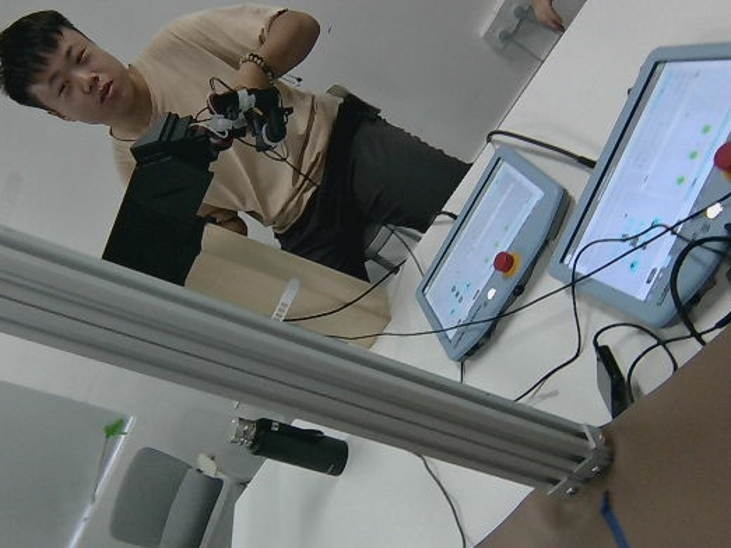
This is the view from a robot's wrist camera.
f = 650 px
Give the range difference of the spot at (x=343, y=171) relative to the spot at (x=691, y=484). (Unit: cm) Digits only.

104.2

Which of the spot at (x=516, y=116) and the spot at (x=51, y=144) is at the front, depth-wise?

spot at (x=516, y=116)

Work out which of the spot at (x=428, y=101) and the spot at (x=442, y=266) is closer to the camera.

spot at (x=442, y=266)

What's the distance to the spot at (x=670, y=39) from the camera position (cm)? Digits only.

82.6

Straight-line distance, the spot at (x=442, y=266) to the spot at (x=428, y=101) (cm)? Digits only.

141.1

